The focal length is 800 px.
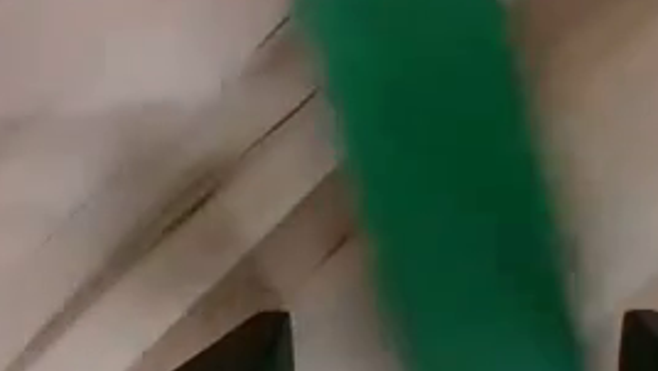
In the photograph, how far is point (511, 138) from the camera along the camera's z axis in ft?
0.349

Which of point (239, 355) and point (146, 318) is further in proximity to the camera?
point (146, 318)

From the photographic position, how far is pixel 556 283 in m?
0.110

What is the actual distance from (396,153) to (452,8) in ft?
0.066

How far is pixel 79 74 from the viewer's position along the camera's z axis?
0.109 metres

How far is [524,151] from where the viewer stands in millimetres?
107

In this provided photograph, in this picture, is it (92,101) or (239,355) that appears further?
(92,101)

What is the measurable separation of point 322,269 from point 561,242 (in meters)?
0.035

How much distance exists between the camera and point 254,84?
4.30 inches

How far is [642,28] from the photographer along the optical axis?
108 millimetres

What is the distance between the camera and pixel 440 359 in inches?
4.36

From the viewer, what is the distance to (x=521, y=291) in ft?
0.360

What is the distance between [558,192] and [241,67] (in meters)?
0.048

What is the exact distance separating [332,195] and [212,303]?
2.3 centimetres

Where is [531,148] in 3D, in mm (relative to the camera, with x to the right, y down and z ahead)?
(28, -5, 107)

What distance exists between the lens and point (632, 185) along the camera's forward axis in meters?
0.113

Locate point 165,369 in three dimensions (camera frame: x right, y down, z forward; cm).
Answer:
(-2.3, 2.7, 11.7)

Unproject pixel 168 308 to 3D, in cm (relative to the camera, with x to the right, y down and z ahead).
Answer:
(-2.3, 1.8, 11.5)

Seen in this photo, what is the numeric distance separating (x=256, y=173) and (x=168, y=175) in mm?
12

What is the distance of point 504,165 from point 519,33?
0.018 m
